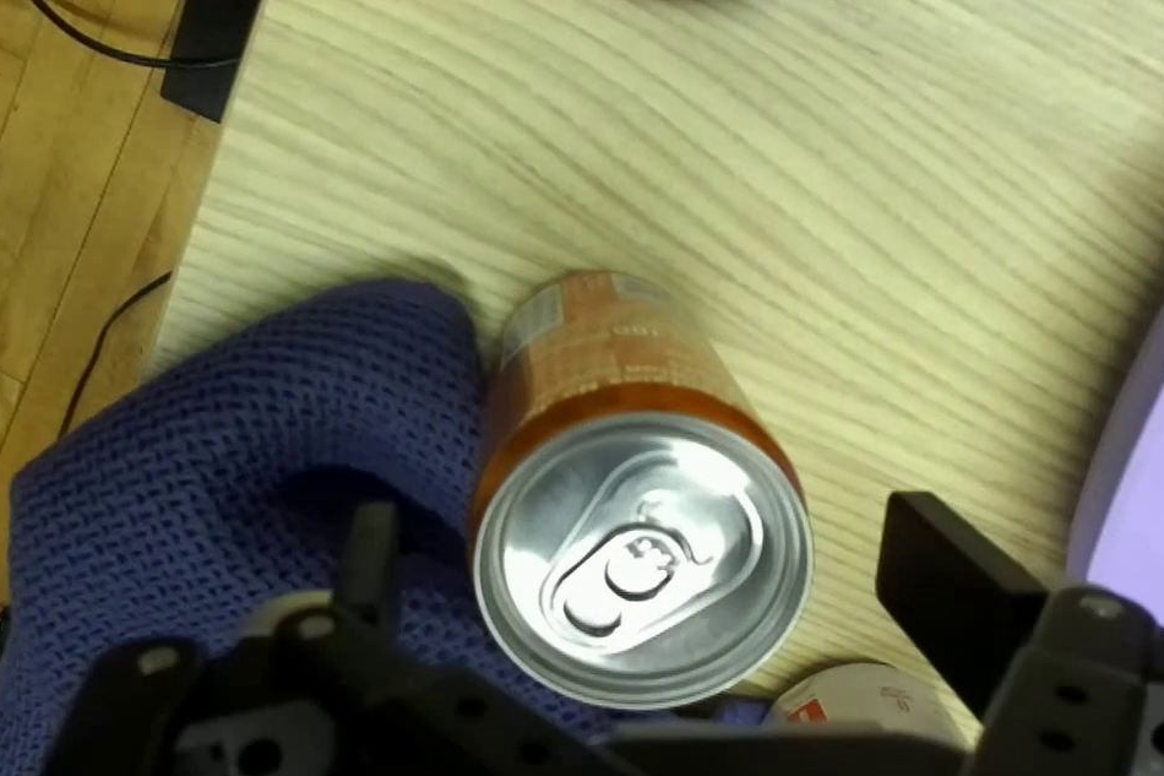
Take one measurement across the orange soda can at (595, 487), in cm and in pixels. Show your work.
Actual size ≈ 5.2 cm
Edge pixels: (479, 470), (807, 519)
Size in the image = √((807 - 479)² + (519 - 470)²) = 332 px
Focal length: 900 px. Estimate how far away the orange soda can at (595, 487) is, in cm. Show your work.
Distance from the camera = focal length × actual size / size in the image = 900 × 5.2 / 332 = 14.1 cm
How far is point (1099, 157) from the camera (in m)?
0.211
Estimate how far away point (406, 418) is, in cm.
21.7
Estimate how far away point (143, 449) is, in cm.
21.0
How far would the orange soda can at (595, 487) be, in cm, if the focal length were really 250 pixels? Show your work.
Distance from the camera = focal length × actual size / size in the image = 250 × 5.2 / 332 = 3.9 cm
